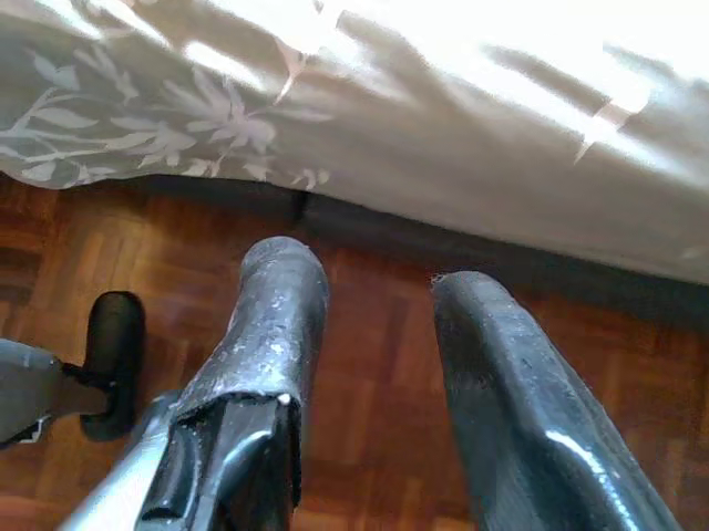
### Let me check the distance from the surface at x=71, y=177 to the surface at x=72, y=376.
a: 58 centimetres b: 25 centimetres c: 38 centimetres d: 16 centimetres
b: 25 centimetres

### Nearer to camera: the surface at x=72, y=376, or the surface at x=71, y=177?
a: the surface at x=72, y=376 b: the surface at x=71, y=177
b: the surface at x=71, y=177

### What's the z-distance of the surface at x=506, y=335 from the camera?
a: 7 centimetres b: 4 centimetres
a: 7 centimetres

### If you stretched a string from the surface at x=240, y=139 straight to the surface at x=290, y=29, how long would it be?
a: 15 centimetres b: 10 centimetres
b: 10 centimetres

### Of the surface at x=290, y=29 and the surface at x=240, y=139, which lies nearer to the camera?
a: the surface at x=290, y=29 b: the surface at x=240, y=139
a: the surface at x=290, y=29

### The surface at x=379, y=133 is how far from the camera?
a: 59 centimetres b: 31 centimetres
b: 31 centimetres

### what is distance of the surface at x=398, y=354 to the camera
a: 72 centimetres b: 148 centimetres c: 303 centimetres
a: 72 centimetres

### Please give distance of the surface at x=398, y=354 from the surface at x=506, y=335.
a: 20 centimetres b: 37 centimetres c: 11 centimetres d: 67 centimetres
d: 67 centimetres

